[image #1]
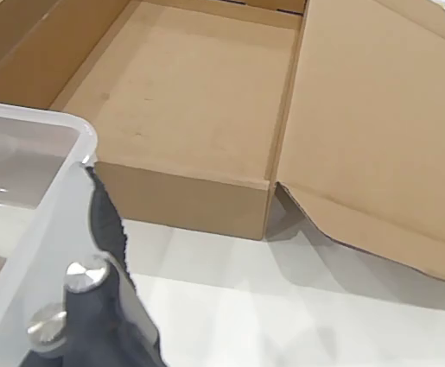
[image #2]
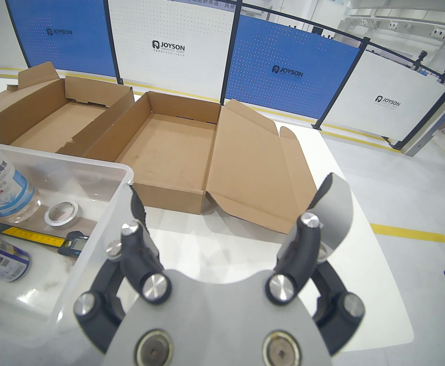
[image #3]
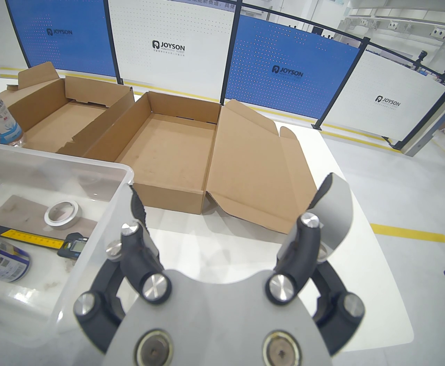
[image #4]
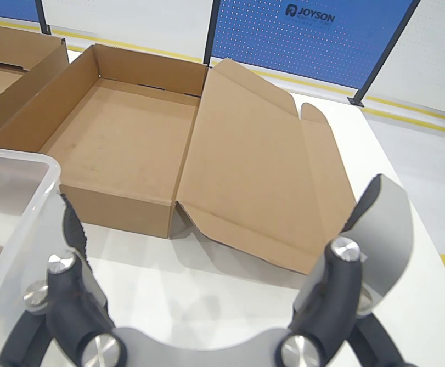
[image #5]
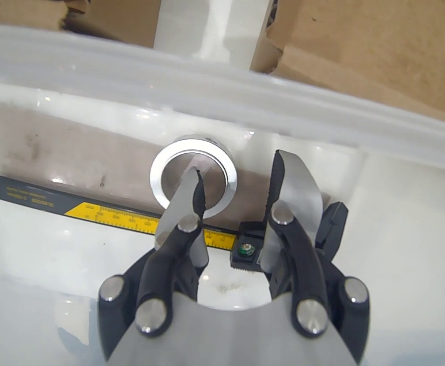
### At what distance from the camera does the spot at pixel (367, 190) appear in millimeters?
approximately 140 mm

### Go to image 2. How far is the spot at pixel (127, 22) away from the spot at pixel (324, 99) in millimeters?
approximately 2617 mm

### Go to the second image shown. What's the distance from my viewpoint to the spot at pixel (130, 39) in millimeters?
approximately 1907 mm

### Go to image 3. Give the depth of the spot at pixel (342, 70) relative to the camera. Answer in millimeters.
approximately 1897 mm

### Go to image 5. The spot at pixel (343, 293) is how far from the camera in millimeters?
approximately 65 mm

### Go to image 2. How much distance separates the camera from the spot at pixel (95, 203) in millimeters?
approximately 285 mm

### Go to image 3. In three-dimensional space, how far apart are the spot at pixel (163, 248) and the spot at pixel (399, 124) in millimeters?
approximately 3417 mm

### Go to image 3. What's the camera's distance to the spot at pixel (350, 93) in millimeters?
approximately 2064 mm

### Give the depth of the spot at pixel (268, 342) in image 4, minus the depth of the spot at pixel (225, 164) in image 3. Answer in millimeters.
-257 mm

